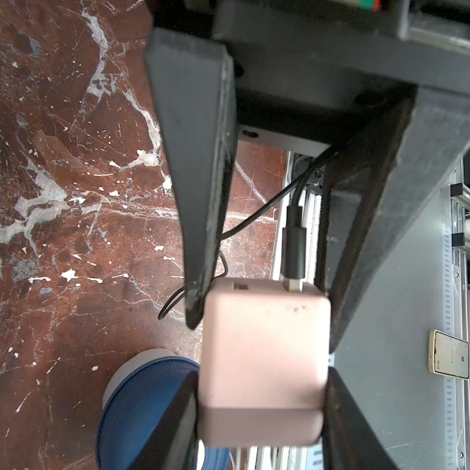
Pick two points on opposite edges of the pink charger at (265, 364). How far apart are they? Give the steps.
Physical span ≈ 3.9 cm
Opposite edges: (201, 361), (327, 367)
Span in pixels = √((327 − 201)² + (367 − 361)²) = 126 px
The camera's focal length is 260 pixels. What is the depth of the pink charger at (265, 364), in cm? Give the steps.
Depth = focal length × physical span / span in pixels = 260 × 3.9 / 126 = 8.0 cm
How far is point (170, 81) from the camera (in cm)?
6.4
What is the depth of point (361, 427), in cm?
6.7
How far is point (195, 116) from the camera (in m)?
0.07
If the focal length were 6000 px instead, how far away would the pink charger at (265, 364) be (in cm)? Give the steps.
Depth = focal length × physical span / span in pixels = 6000 × 3.9 / 126 = 185.7 cm
